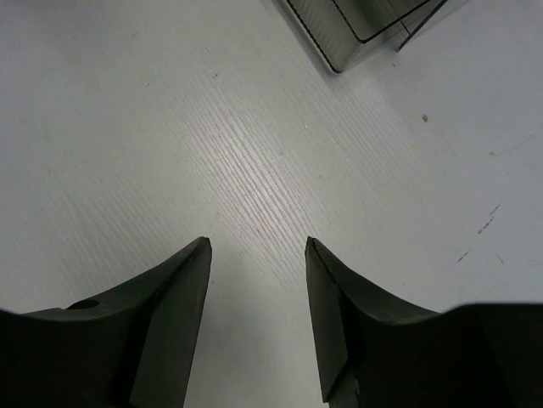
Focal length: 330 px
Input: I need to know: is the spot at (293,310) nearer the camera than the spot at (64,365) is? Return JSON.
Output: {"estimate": false}
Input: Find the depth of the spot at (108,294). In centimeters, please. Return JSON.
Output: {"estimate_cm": 8.5}
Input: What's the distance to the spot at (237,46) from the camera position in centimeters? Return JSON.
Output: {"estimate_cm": 27.4}
